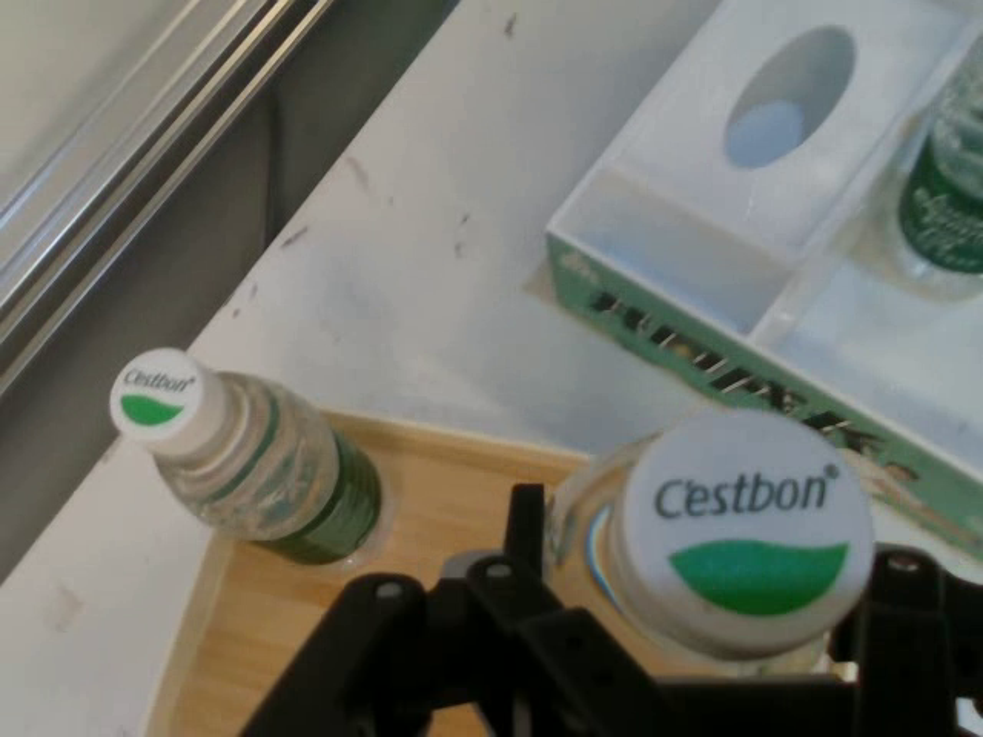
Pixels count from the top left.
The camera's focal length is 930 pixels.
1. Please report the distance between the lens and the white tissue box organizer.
415 mm
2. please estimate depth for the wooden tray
464 mm
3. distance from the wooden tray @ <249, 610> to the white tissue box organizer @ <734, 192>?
307 mm
